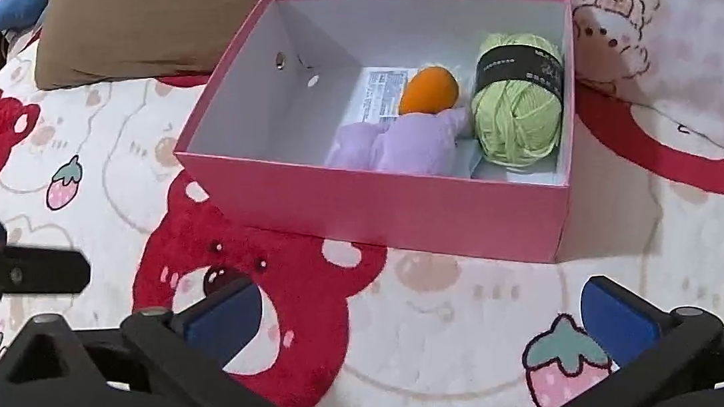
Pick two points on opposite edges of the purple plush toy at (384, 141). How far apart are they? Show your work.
Actual size ~ 10.0 cm
Opposite edges: (334, 141), (455, 141)
Apparent size = 455 - 334 = 121 px
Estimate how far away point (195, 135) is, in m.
0.364
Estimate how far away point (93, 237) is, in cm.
43.6
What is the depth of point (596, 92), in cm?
45.7
